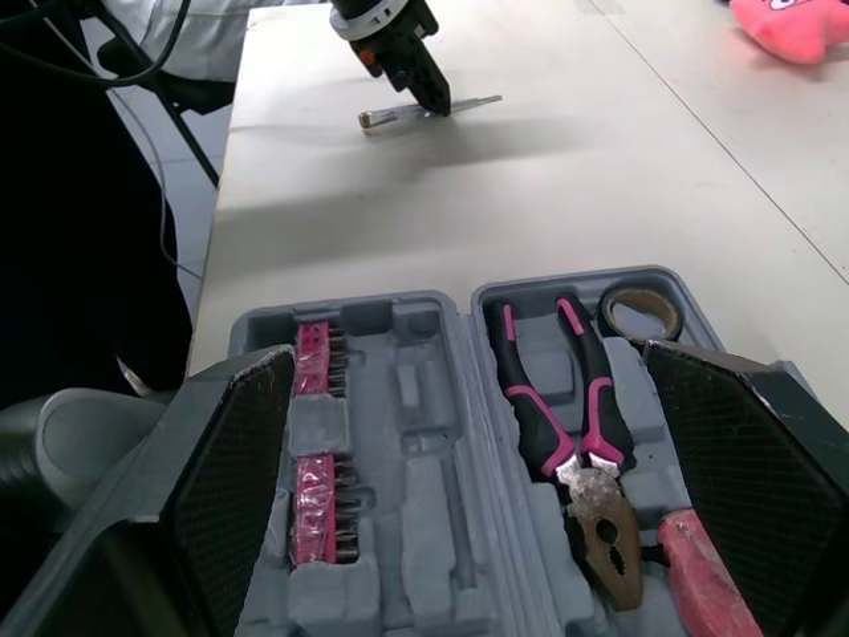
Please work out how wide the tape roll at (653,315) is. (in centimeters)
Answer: About 4.4 centimeters.
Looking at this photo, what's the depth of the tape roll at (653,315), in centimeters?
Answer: The camera is 28.5 centimeters from the tape roll at (653,315).
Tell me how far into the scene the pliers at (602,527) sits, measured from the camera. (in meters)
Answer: I'd estimate 0.209 meters.
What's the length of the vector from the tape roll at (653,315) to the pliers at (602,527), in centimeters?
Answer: Estimated: 12.7 centimeters.
